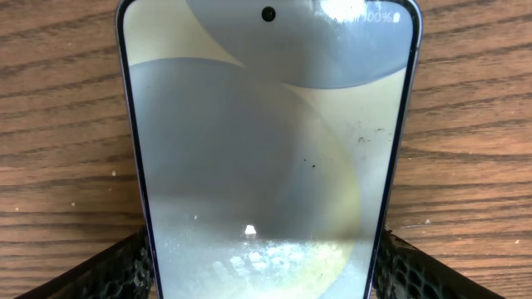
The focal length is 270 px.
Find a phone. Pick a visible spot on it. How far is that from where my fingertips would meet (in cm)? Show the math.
Where the fingertips would meet: pixel (263, 245), depth ≈ 9.5 cm
Phone: pixel (268, 80), depth ≈ 7.0 cm
Forward = object depth − fingertip depth = 7.0 − 9.5 = -2.5 cm
Right of the fingertips ≈ 0.2 cm
Down from the fingertips ≈ -5.2 cm
Distance = √(forward² + right² + down²) = √((-2.5)² + 0.2² + (-5.2)²) = 5.8 cm
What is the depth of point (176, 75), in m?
0.07
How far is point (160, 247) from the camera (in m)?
0.09
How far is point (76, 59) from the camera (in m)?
0.07
